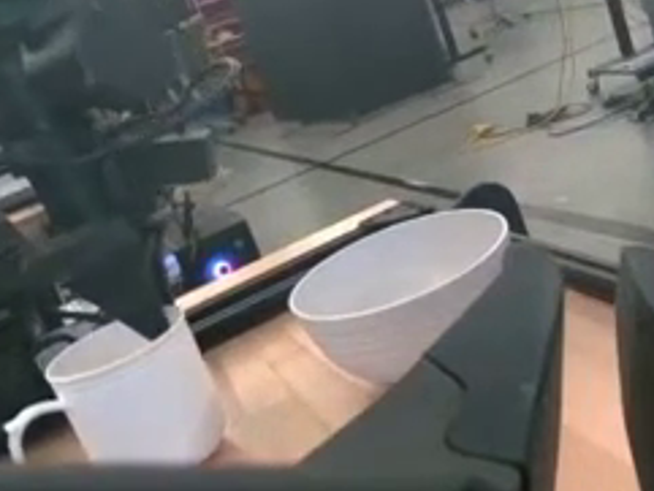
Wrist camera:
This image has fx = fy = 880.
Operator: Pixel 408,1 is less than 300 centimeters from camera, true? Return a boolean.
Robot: false
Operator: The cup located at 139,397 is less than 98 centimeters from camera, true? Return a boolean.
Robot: true
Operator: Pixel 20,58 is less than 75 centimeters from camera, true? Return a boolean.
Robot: true
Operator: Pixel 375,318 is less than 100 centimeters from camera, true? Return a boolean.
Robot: true
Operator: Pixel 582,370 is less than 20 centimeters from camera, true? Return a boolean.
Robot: false
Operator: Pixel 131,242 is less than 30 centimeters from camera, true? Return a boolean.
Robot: false
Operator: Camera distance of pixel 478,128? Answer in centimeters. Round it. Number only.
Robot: 446
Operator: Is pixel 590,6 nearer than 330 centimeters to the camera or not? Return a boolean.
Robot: false
